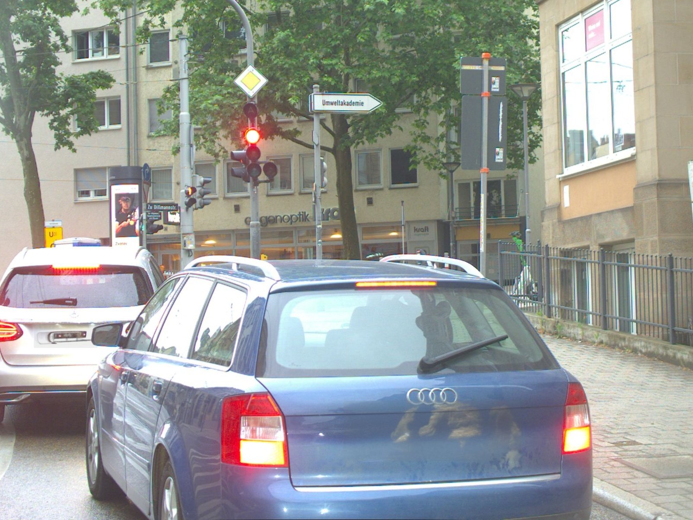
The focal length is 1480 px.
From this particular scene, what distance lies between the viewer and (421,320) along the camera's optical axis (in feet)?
18.8

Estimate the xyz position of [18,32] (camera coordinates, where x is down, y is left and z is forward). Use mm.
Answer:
(-8071, 11717, 52925)

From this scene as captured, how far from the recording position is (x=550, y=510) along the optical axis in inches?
222

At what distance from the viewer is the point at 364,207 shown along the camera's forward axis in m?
50.6

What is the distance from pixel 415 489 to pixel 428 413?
291 millimetres

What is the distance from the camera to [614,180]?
19759mm

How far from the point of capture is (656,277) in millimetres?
18354

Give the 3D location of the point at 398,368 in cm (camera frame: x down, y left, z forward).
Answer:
(41, -20, 564)

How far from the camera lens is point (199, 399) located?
608 cm

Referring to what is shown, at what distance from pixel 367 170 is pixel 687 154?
40486 millimetres

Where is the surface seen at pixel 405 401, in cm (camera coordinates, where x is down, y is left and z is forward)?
(53, -22, 557)

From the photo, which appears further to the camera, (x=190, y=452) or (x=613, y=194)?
(x=613, y=194)

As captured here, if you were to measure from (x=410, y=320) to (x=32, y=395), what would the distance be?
6.23 m

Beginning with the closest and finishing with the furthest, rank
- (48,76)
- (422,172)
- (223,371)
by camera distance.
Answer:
1. (223,371)
2. (48,76)
3. (422,172)

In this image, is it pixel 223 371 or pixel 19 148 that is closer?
pixel 223 371

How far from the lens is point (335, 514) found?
5.44 metres

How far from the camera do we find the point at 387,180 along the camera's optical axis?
6376 centimetres

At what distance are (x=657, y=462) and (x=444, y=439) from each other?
15.0ft

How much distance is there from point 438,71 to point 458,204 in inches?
467

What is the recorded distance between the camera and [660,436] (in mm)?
10864

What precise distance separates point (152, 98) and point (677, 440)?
54.0 metres

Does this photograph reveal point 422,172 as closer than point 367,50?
No

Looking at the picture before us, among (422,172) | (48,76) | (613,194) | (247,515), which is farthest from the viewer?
(422,172)
